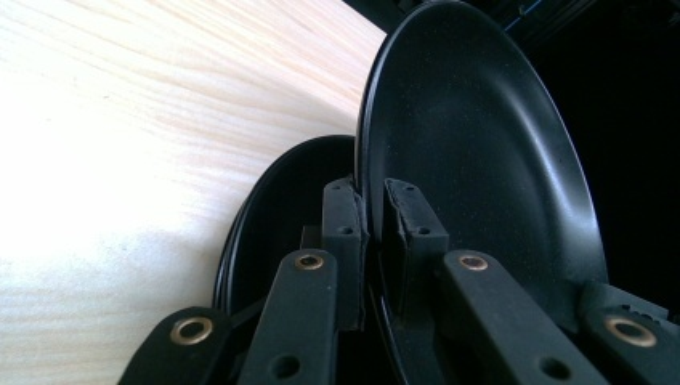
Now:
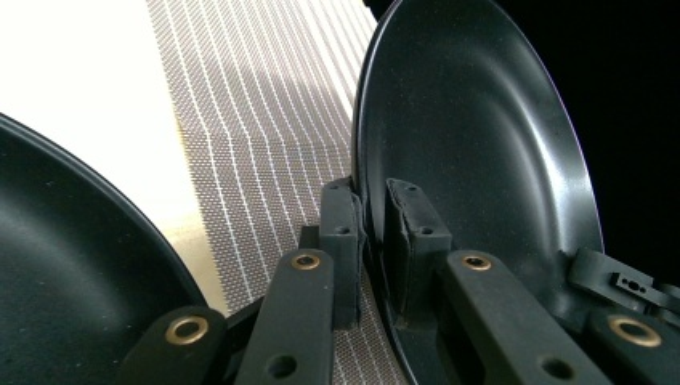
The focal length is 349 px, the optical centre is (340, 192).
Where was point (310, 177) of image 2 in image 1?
hidden
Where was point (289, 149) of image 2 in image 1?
hidden
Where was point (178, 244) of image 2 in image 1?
hidden
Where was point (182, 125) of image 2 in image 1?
hidden
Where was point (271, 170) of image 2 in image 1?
hidden
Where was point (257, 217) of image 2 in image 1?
hidden
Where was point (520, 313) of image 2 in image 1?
on the gripper
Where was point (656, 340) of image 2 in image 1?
on the gripper
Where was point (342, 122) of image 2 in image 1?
hidden
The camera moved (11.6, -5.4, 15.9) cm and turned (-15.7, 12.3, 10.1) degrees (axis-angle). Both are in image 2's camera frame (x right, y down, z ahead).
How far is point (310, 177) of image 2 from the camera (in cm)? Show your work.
In image 1: hidden, so can't triangulate
Depth ≈ 23.2 cm
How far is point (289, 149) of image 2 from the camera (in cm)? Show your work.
In image 1: hidden, so can't triangulate
Depth ≈ 23.0 cm
